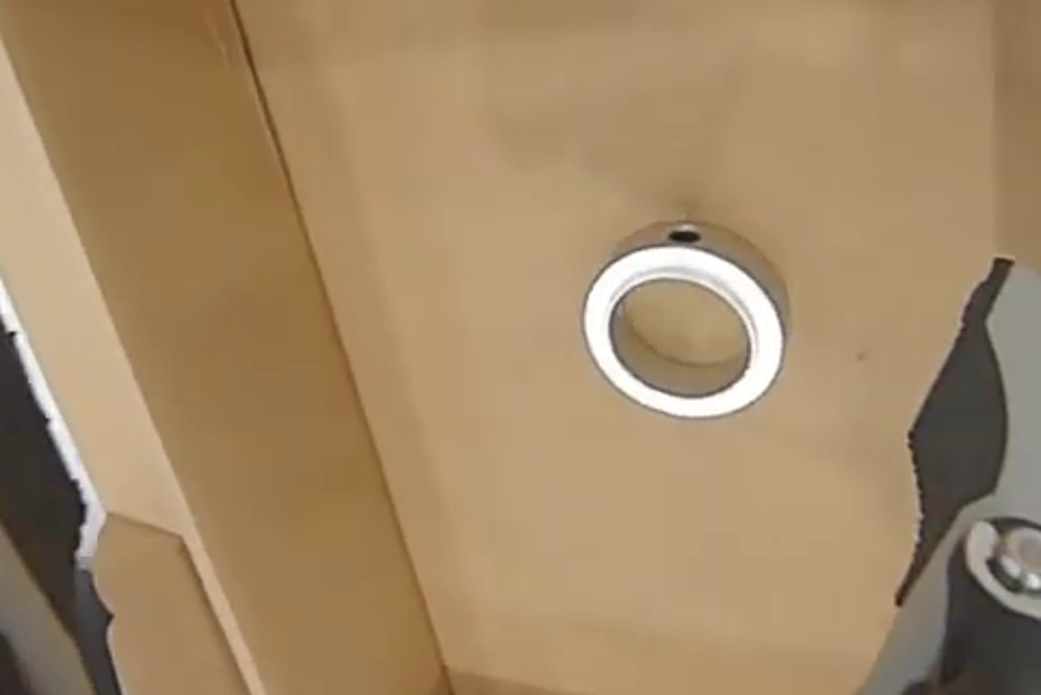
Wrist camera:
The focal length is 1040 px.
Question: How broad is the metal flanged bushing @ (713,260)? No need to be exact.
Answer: Roughly 5 cm

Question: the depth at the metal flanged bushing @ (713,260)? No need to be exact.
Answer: Roughly 25 cm

